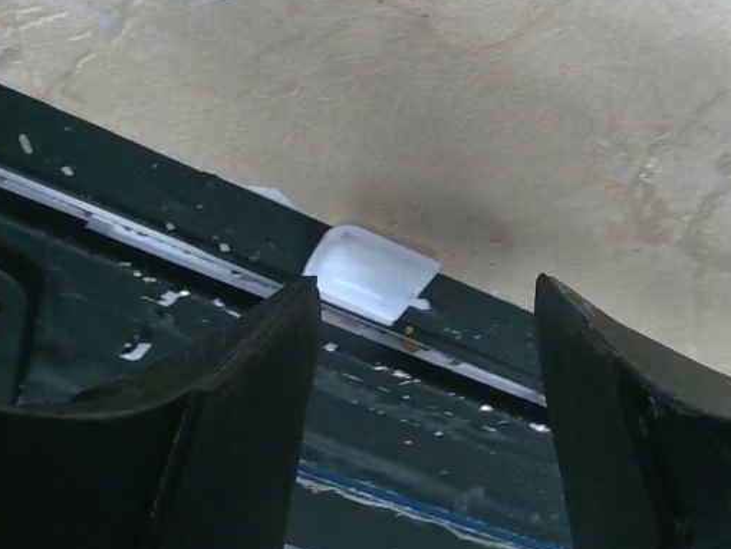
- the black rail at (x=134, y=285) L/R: left
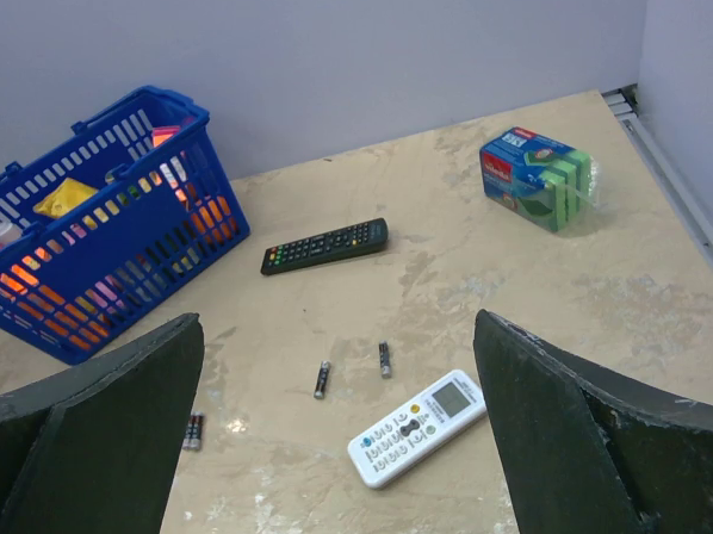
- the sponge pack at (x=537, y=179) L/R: right
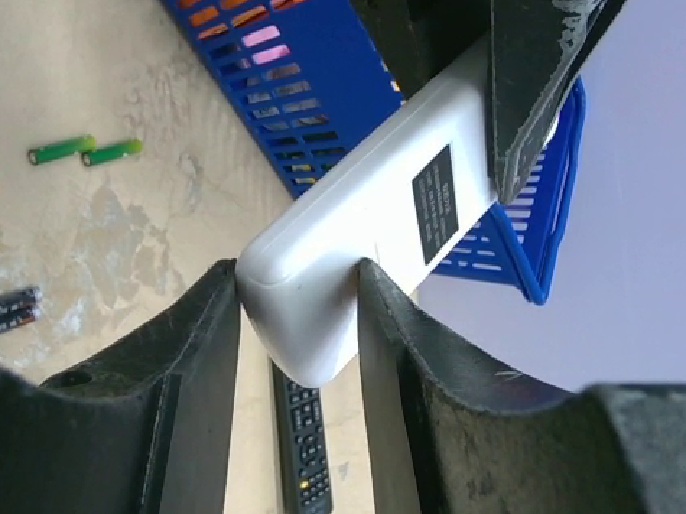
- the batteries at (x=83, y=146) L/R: left
